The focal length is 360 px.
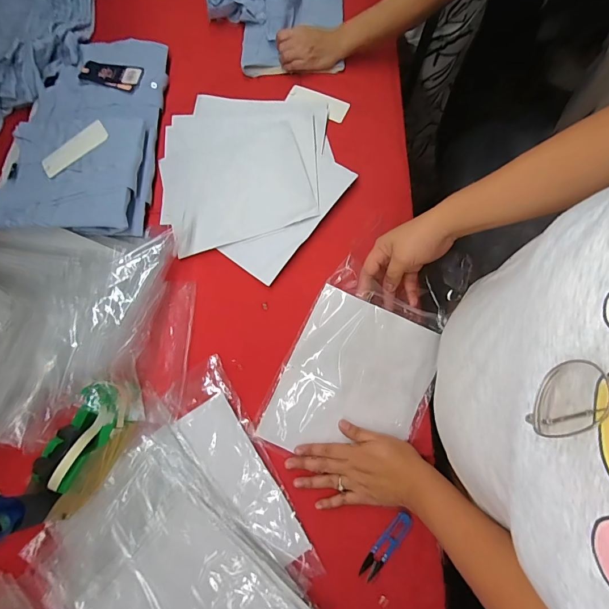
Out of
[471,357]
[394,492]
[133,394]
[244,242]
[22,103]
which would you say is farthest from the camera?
[22,103]

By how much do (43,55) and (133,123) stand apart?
0.901 ft

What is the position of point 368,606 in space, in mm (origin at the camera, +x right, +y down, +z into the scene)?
(88, 409, 497)

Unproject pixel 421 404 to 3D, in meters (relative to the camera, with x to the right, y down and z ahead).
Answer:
(0.179, 0.151, 0.547)

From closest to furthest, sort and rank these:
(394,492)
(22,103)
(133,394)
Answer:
(394,492)
(133,394)
(22,103)

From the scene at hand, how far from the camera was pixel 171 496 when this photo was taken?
52.9 centimetres

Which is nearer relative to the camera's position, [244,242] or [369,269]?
[369,269]

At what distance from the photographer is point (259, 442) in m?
0.551

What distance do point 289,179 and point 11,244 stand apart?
503 millimetres

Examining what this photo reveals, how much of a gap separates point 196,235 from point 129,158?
166mm

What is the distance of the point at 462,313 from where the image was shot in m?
0.418

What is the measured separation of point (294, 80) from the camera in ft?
2.314

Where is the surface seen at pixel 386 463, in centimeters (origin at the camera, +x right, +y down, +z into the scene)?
(11.4, 21.8, 49.7)

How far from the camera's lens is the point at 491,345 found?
311mm

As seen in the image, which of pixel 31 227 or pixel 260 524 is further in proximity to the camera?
pixel 31 227

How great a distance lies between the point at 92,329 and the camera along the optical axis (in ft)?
1.763

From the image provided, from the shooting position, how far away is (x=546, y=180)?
15.17 inches

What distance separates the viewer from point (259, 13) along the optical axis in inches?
28.56

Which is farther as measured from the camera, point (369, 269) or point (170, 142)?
point (170, 142)

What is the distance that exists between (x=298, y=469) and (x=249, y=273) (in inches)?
12.45

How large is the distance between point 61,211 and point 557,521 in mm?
741

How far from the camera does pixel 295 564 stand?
1.681 ft

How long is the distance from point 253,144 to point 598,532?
2.201 ft
